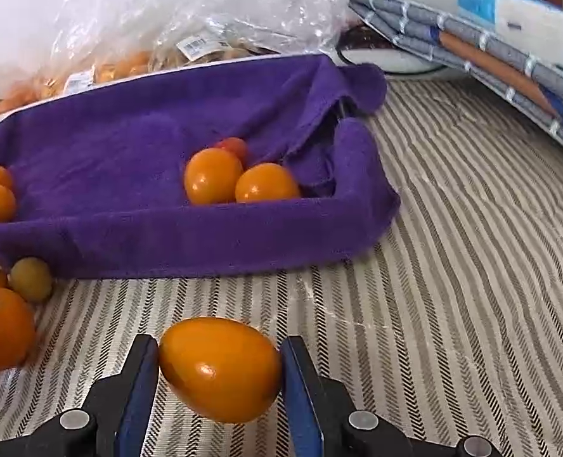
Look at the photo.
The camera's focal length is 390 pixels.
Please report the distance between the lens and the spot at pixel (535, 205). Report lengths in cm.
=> 19.7
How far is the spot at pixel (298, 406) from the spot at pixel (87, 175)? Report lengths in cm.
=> 24.4
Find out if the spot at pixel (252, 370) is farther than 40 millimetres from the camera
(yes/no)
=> Yes
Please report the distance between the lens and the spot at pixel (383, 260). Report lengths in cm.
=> 17.9
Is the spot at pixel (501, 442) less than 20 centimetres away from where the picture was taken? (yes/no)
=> Yes
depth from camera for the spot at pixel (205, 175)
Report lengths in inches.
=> 7.6
